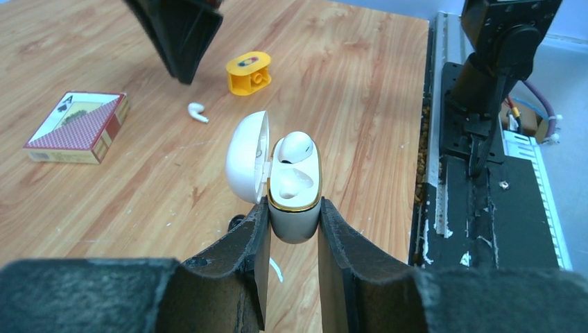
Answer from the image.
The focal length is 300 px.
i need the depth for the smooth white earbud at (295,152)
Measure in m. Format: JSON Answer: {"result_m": 0.135}
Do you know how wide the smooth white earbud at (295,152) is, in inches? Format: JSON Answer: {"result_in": 0.6}
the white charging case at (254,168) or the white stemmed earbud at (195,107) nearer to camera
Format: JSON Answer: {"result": "white charging case"}
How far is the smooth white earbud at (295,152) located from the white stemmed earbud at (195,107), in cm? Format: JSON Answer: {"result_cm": 25.8}
